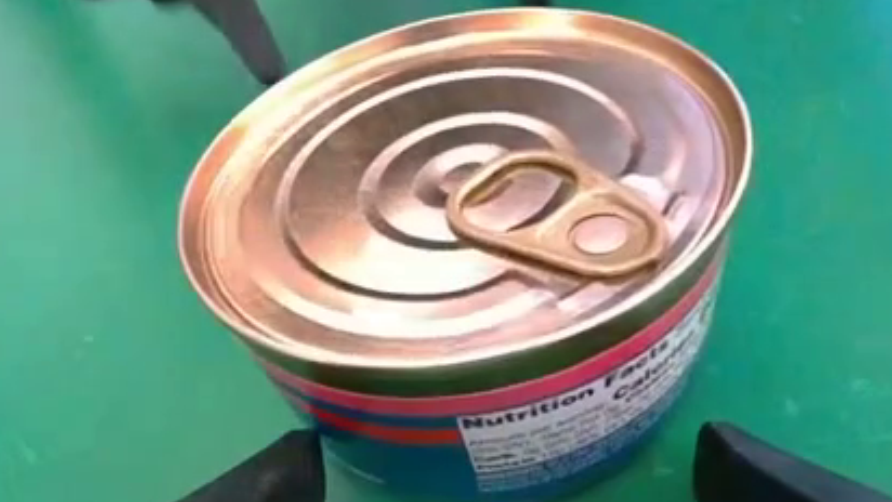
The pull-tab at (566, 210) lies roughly 40 millimetres from the fingertips.
